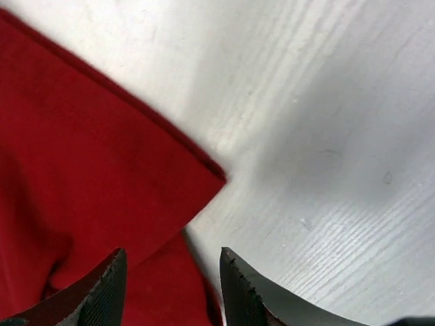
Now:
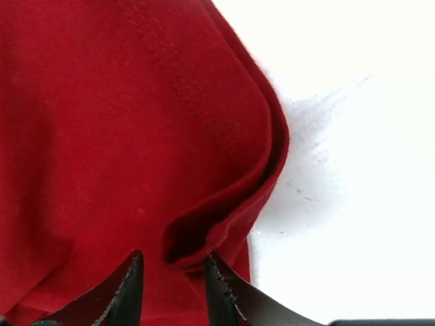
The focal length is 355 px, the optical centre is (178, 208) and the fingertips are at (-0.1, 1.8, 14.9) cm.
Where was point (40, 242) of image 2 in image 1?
[42, 237]
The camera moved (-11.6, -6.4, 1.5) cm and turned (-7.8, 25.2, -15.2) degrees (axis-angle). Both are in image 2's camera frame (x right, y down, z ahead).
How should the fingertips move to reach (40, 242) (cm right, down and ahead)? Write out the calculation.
In image 1: (42, 237)
Lens distortion: small
With the camera's turn undone = (42, 237) rotated by (7.8, -25.2, 15.2) degrees = (-188, 114)
Disparity in x = -188 - 40 = -228 px
Pixels from centre = -188 - 178 = -366 px
Depth = (focal length · move right - pixels from centre · move ahead) / disparity = (355 · (-11.6) - (-366) · 1.5) / (-228) = (-4118 - (-549)) / (-228) = -3569 / (-228) = 15.7 cm
Right of the camera = (x - centre x) · depth / focal length = (40 - 178) · 15.7 / 355 = -6.1 cm
Down from the camera = (y - centre y) · depth / focal length = (242 - 208) · 15.7 / 355 = 1.5 cm
Offset = (right, down, depth) - fingertips = (-6.1, 1.5, 15.7) - (-0.1, 1.8, 14.9) = (-6.0, -0.3, 0.8) cm
Between the fingers? no
